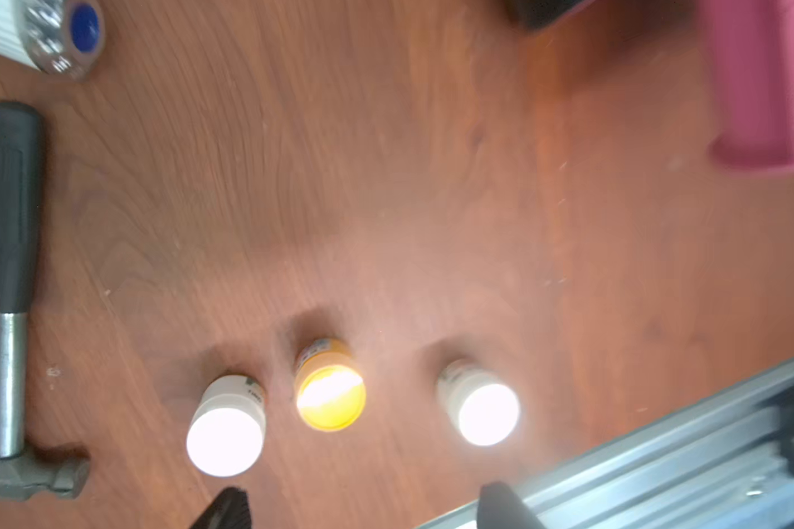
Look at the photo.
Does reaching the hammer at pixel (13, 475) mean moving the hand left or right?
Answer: Pretty sure it's left.
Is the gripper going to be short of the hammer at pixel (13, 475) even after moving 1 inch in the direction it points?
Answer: yes
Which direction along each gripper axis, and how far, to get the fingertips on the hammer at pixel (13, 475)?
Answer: The gripper should go 16.5 cm left, 6.5 cm down and 5.5 cm forward.
